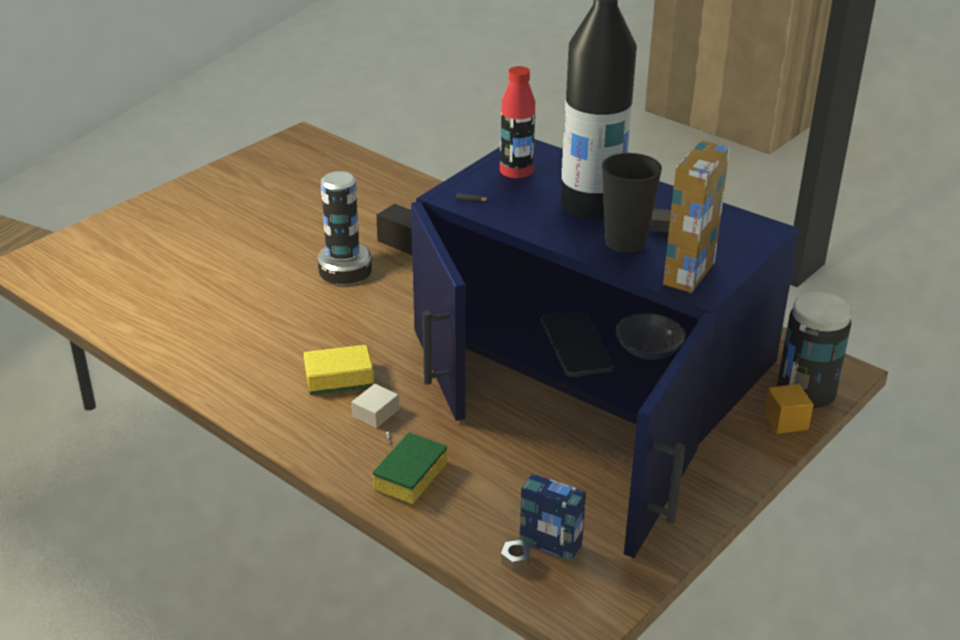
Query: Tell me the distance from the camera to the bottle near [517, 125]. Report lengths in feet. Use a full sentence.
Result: In this image, the depth of the bottle near [517, 125] is roughly 5.8 feet.
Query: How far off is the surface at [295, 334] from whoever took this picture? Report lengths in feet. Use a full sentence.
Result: The distance from the camera to the surface at [295, 334] is 6.2 feet.
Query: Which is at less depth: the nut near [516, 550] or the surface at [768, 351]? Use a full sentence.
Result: Out of the nut near [516, 550] and the surface at [768, 351], closest to the camera is the nut near [516, 550].
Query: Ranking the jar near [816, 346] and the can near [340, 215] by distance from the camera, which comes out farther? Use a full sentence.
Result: In terms of distance to the camera, between the jar near [816, 346] and the can near [340, 215] the larger belongs to the can.
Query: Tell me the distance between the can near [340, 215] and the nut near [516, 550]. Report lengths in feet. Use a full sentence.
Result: A straight line from the can near [340, 215] to the nut near [516, 550] would be 2.2 feet long.
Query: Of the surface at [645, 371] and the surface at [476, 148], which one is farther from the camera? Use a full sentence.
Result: Of the surface at [476, 148] and the surface at [645, 371], the one sitting further away is the surface at [476, 148].
